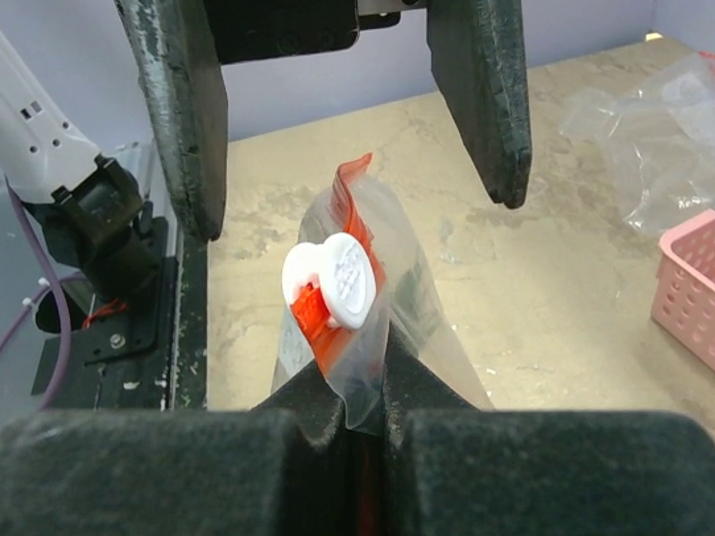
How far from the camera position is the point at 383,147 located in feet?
2.219

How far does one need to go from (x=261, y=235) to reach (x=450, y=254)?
0.710ft

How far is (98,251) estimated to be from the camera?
47.8 centimetres

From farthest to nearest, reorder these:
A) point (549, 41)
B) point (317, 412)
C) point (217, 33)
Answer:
point (549, 41)
point (217, 33)
point (317, 412)

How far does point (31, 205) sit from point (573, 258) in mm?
493

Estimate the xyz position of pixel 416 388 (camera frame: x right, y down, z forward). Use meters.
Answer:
(0.010, 0.020, 0.087)

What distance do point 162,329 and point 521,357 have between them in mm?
339

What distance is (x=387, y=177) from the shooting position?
0.630 meters

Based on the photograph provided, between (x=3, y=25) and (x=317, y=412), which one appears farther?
(x=3, y=25)

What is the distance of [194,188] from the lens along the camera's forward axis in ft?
0.281

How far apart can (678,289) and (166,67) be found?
410 mm

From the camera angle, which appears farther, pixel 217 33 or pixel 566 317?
pixel 566 317

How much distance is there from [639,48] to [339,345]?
0.851 metres

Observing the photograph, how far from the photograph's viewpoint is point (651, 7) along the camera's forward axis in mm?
770

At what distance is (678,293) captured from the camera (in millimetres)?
387

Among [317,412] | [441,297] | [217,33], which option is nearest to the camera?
[317,412]

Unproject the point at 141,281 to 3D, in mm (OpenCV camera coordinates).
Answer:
(-224, 14, 541)

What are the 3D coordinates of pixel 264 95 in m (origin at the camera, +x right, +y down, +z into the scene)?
(-0.132, -0.244, 0.734)

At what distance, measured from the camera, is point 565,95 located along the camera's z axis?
69.1 cm

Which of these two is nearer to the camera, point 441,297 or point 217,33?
point 217,33

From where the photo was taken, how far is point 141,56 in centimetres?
8.6

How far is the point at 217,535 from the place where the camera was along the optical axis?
0.030 metres

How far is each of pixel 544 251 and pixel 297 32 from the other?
416mm
